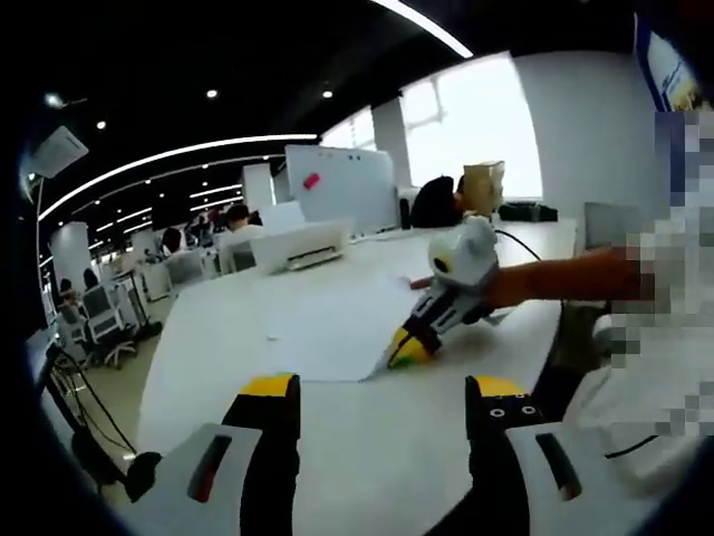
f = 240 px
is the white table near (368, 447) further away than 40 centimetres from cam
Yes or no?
No.

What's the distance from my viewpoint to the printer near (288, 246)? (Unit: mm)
871 millimetres.

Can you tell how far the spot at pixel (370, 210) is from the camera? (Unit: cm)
161.2 centimetres.

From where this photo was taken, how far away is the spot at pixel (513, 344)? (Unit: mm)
265 millimetres.

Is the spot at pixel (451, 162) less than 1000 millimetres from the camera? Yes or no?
No.

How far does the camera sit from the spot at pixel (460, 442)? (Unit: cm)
15.1 centimetres.

